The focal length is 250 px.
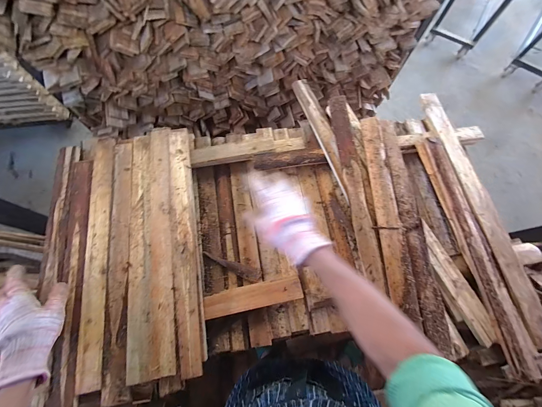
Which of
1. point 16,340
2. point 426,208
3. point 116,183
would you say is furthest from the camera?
point 426,208

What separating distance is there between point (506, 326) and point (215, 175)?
64.3cm

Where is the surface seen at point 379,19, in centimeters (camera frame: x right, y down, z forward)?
(47.8, -81.0, 109.4)

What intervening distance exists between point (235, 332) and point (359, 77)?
1.402m

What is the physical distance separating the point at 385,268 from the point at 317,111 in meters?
0.416

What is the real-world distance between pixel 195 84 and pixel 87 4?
1.400ft

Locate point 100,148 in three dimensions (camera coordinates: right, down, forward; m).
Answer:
(-0.390, -0.126, 0.568)

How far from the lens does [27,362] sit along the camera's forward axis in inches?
13.59

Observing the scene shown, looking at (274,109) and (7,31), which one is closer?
(7,31)

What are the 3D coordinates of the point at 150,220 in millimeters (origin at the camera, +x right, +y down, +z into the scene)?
(-246, 34, 509)

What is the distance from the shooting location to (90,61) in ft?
3.015

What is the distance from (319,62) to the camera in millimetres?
1224

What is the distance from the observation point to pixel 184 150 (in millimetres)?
570

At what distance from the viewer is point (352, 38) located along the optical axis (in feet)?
3.717

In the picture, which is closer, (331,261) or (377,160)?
(331,261)

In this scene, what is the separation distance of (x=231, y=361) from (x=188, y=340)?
967 millimetres

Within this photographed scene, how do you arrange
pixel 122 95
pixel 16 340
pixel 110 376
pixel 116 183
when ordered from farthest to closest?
pixel 122 95, pixel 116 183, pixel 110 376, pixel 16 340

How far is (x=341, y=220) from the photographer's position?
56.5 centimetres

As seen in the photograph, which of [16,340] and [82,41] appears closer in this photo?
[16,340]

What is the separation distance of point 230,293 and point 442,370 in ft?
1.143

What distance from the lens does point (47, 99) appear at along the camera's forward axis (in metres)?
1.894

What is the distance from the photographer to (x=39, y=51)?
2.809ft

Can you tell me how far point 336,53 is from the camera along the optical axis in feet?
3.876
